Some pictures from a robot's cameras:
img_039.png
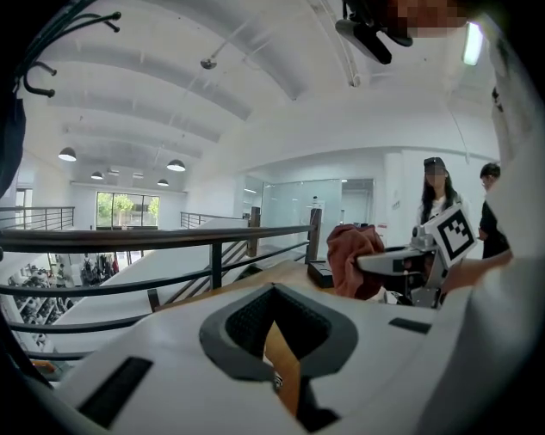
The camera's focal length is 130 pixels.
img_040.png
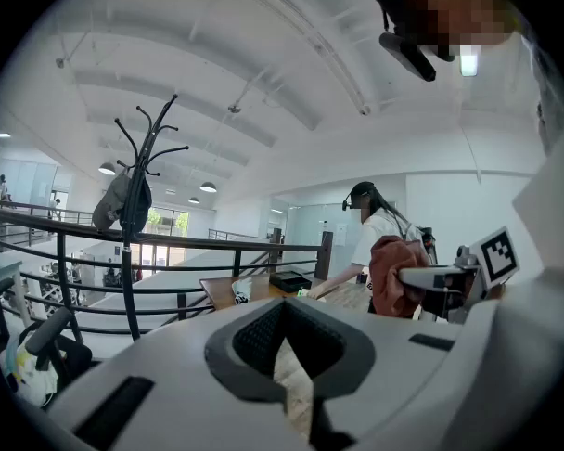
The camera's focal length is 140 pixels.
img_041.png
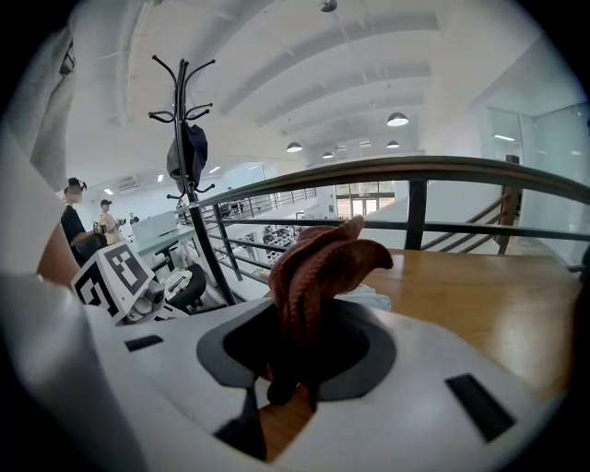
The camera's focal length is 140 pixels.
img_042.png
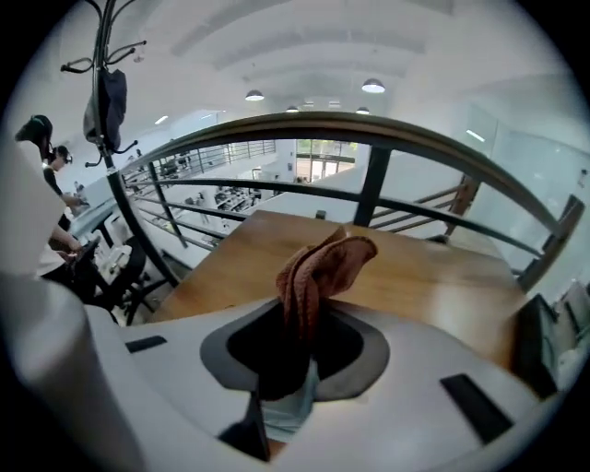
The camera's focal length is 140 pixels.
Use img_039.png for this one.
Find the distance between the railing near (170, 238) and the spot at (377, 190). 403 cm.
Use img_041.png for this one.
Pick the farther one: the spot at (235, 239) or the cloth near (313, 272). The spot at (235, 239).
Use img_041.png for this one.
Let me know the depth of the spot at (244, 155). 459 cm.
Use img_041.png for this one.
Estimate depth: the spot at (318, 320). 8 cm.
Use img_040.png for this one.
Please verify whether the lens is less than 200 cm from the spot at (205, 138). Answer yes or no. No.
